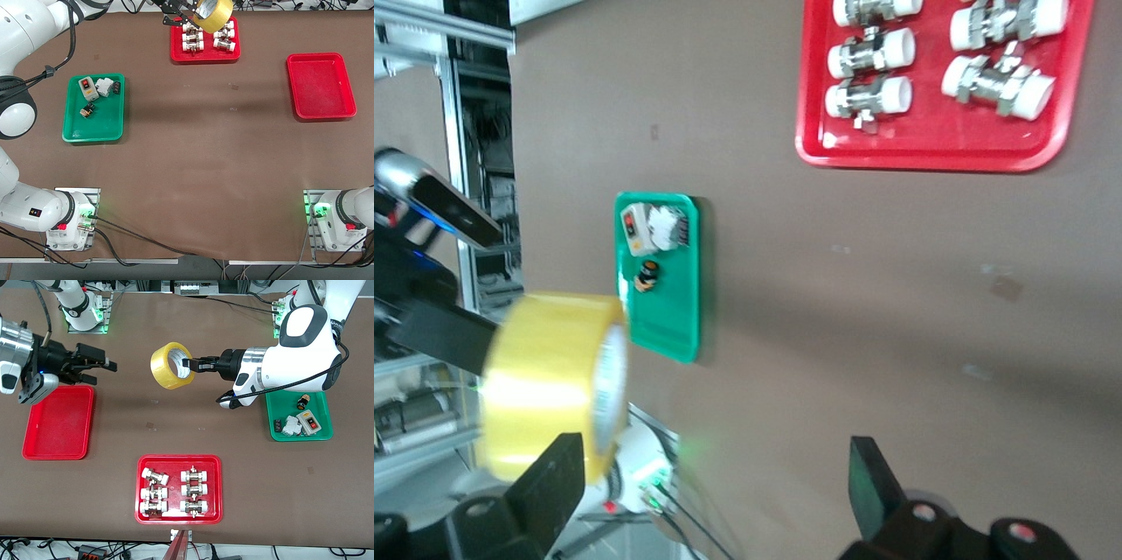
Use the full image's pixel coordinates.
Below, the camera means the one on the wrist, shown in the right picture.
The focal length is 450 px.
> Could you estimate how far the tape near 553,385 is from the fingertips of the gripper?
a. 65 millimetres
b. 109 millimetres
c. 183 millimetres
b
